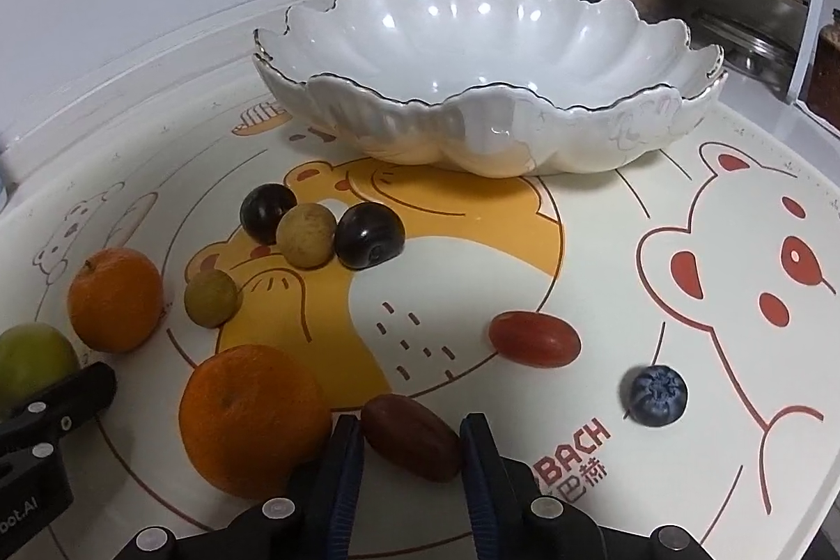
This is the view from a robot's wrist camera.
Query: Between saying the blueberry is on the photo's right and saying it is on the photo's left, which is accurate, the first or the second? Answer in JSON.
Result: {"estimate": "the first"}
Query: For someone facing the lens head-on, which arm, left or right, could reach the white scalloped bowl located at (647, 113) without crossing their body? Answer in JSON.
Result: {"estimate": "left"}
Query: Which side of the blueberry do I nudge, left or right, so it ends up farther from the middle of the image? Answer in JSON.
Result: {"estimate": "left"}
